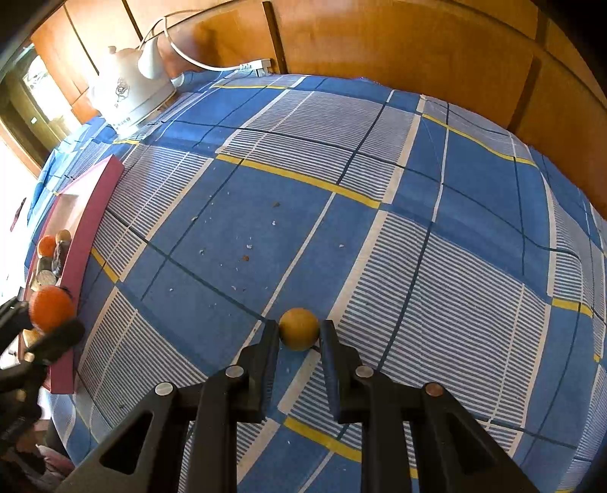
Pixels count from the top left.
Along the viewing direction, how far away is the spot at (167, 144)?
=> 24 cm
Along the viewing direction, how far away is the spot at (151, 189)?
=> 21 cm
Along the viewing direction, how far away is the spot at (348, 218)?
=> 16 cm
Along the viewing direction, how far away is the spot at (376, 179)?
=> 17 cm
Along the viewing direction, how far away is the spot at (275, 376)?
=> 13 cm
